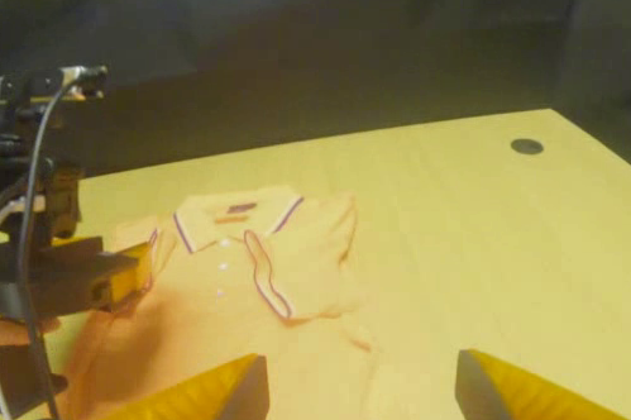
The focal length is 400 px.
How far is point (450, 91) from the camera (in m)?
0.685
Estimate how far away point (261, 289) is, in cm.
38.8
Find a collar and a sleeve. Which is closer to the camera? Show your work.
Collar: pixel (215, 216), depth ~ 51.8 cm
Sleeve: pixel (300, 254), depth ~ 43.5 cm
Compare the depths: 43.5 < 51.8
Closer to the camera: sleeve
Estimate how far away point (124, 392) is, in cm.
28.6
